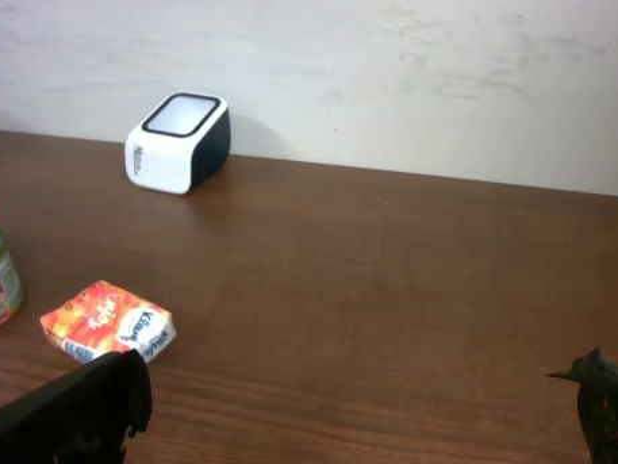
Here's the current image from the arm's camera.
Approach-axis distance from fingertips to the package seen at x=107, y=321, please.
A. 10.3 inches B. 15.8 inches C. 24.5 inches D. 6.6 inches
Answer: D
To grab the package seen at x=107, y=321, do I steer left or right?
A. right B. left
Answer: B
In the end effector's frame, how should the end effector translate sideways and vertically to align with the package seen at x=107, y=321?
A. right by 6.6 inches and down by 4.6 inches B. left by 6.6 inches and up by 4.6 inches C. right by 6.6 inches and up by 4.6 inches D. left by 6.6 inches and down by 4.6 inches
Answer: D
